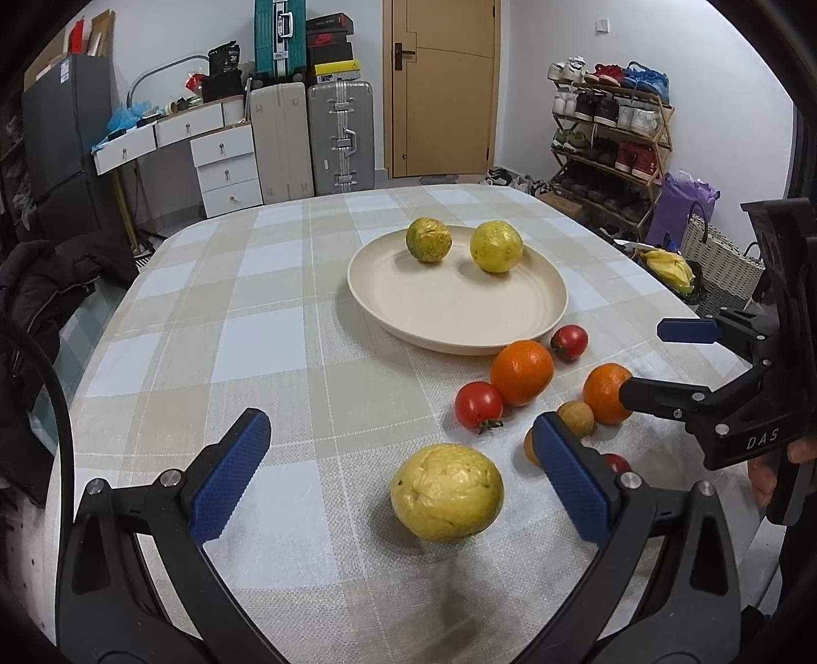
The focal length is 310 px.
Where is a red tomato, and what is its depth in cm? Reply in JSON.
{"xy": [478, 404], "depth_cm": 20.7}
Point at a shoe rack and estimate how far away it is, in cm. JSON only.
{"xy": [568, 155], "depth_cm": 184.0}
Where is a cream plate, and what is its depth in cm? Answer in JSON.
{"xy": [452, 307], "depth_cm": 32.9}
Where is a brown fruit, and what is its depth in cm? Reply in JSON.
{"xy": [574, 413], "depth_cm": 19.0}
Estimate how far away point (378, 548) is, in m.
0.154
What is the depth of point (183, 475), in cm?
6.4
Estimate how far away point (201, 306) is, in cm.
34.0
